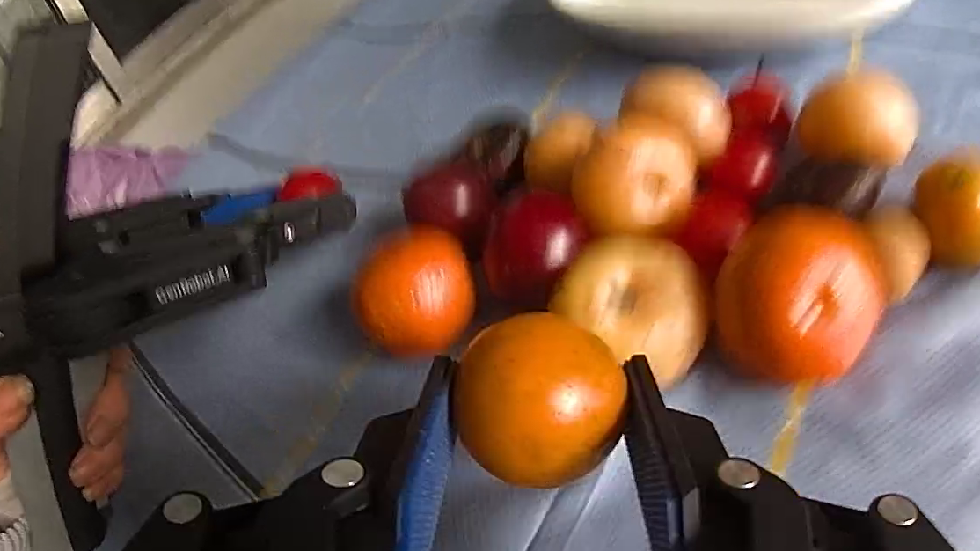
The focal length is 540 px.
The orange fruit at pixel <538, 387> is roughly 1.4 inches across.
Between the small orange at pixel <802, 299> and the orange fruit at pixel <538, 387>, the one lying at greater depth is the small orange.
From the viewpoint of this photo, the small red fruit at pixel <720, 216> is 6.6 inches away.
